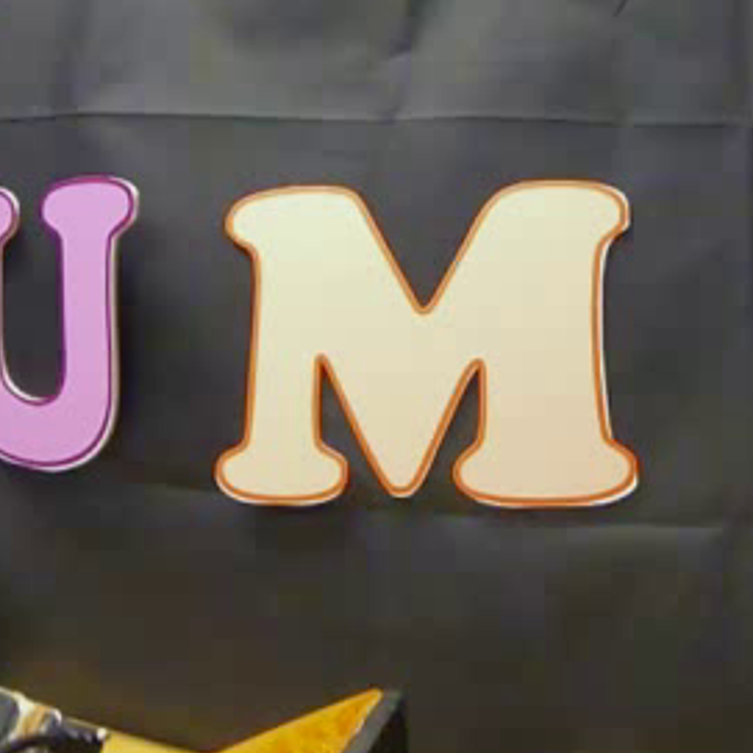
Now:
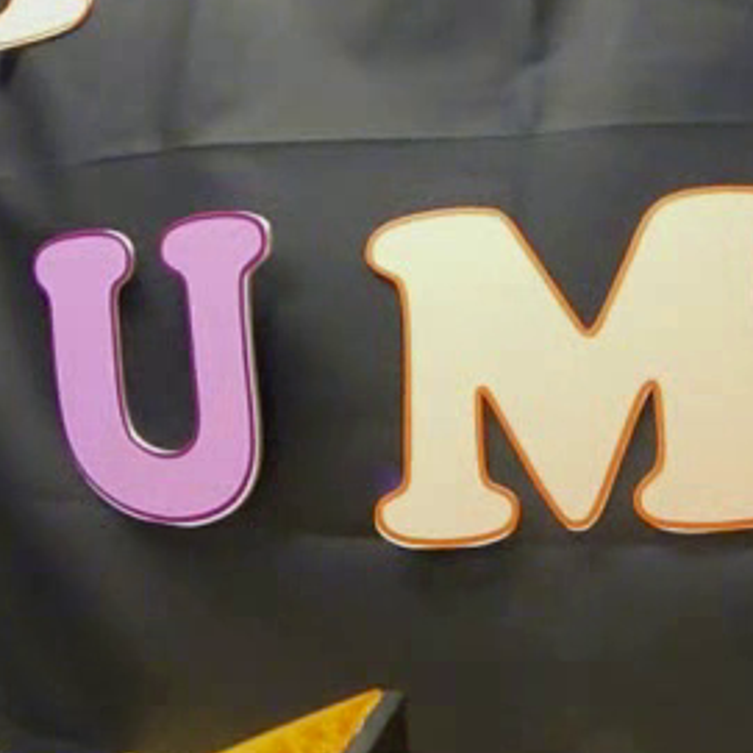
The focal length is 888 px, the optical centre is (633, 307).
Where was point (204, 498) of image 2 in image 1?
[65, 446]
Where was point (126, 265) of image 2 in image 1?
[11, 221]
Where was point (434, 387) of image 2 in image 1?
[278, 354]
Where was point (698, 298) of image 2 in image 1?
[529, 286]
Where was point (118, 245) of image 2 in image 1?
[5, 202]
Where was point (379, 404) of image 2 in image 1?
[227, 367]
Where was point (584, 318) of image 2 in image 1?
[421, 297]
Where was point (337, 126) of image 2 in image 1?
[215, 101]
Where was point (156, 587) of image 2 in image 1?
[20, 529]
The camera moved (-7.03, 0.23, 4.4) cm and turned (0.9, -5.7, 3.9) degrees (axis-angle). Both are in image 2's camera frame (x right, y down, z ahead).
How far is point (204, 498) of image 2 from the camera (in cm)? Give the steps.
In image 1: (65, 446)
Lens distortion: too large to triangulate
Depth: about 72.0 cm
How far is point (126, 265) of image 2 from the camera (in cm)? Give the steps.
In image 1: (11, 221)
Lens distortion: too large to triangulate
Depth: about 76.3 cm
